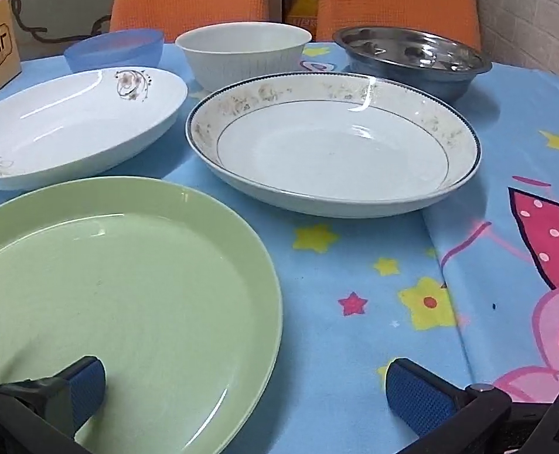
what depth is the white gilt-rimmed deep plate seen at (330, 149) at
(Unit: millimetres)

Approximately 280 mm

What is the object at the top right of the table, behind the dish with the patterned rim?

A shiny metal bowl

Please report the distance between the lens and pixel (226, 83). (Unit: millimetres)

Approximately 333 mm

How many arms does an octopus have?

Eight

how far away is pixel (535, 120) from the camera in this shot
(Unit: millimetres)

Approximately 350 mm

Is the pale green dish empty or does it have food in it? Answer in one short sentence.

The pale green dish is empty.

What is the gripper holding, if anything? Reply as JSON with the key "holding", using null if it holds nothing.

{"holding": null}

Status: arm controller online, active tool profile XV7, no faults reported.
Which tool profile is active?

XV7

